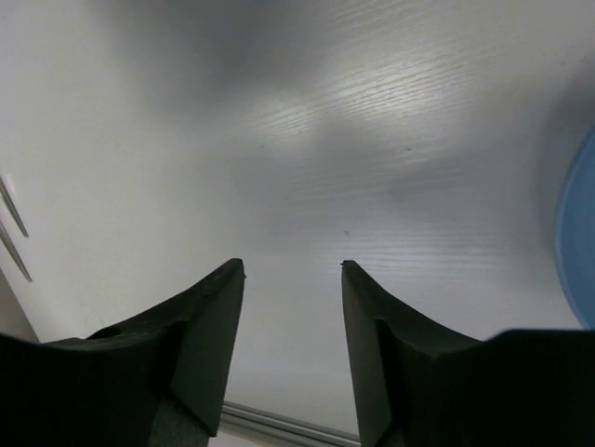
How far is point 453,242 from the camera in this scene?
21.6 centimetres

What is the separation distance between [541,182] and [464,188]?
37 millimetres

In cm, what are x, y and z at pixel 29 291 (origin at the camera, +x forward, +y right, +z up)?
(59.9, -46.0, -11.6)

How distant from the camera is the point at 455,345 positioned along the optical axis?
0.065 meters

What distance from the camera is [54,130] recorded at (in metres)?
0.384

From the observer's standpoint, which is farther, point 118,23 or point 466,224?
point 118,23

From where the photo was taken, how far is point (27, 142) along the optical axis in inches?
16.64

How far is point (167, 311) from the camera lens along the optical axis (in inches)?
3.56

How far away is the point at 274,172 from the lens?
26.2 cm

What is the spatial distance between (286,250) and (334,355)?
0.317 feet

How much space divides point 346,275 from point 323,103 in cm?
12.9

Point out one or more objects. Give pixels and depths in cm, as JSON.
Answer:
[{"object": "table", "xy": [372, 140], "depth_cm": 21.8}]

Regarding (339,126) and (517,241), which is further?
(339,126)

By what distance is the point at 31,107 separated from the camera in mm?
391

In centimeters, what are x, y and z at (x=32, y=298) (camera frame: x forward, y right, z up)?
(60.8, -46.1, -13.1)

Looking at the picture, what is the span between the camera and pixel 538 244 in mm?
194

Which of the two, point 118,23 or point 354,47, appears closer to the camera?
point 354,47

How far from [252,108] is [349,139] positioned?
0.243 feet
